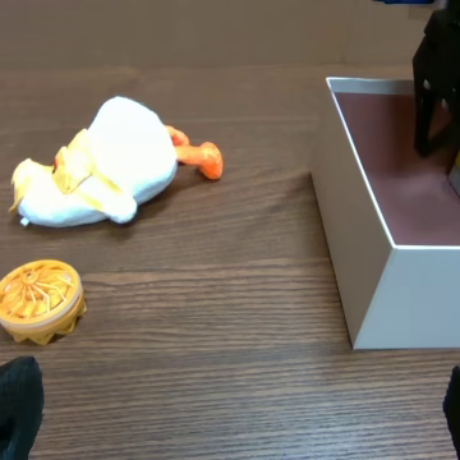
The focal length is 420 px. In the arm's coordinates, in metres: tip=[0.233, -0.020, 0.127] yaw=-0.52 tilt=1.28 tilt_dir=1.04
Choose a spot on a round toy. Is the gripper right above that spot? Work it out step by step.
Round toy: pixel (38, 304)
Going straight down, the gripper lands: below the image
Offset right in the image ≈ -0.118 m
Offset up in the image ≈ 0.102 m
Image right, in the arm's axes = (cos(yaw), sin(yaw)) = (cos(-0.52), sin(-0.52)) = (0.868, -0.497)
Image up, in the arm's axes = (-sin(yaw), cos(yaw)) = (0.497, 0.868)
Move = offset right · image right + offset up · image up = -0.118 · (0.868, -0.497) + 0.102 · (0.497, 0.868) = (-0.052, 0.147) m
New position = tip + move = (0.233, -0.020) + (-0.052, 0.147) = (0.181, 0.127) m
Distance to move = √((-0.052)² + 0.147²) = 0.156 m
Lined up (within 0.02 m)? 0.156 ≥ 0.02, so no
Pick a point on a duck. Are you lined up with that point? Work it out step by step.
Duck: pixel (110, 171)
Going straight down, the gripper lands: below the image
Offset right in the image ≈ -0.097 m
Offset up in the image ≈ 0.204 m
Image right, in the arm's axes = (cos(yaw), sin(yaw)) = (cos(-0.52), sin(-0.52)) = (0.868, -0.497)
Image up, in the arm's axes = (-sin(yaw), cos(yaw)) = (0.497, 0.868)
Move = offset right · image right + offset up · image up = -0.097 · (0.868, -0.497) + 0.204 · (0.497, 0.868) = (0.017, 0.225) m
New position = tip + move = (0.233, -0.020) + (0.017, 0.225) = (0.250, 0.205) m
Distance to move = √(0.017² + 0.225²) = 0.226 m
Lined up (within 0.02 m)? 0.226 ≥ 0.02, so no
